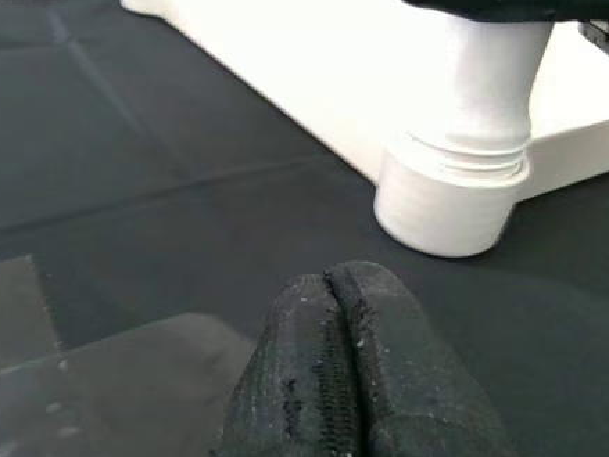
Estimate the distance from the camera to the point at (76, 31). I need it in centimetres.
~41.9 cm
Estimate the distance from the camera to the point at (504, 159). I need it in centimetres.
~22.5 cm
Estimate the distance from the camera to the point at (563, 374). I need it in centimetres.
~20.9 cm
